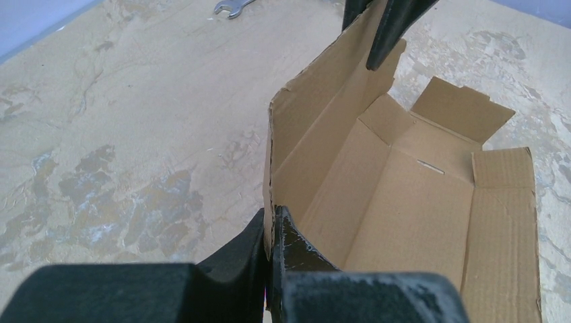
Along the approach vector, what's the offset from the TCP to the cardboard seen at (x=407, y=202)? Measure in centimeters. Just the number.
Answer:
7.7
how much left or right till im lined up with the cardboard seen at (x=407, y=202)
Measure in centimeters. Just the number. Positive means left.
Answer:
-12.1
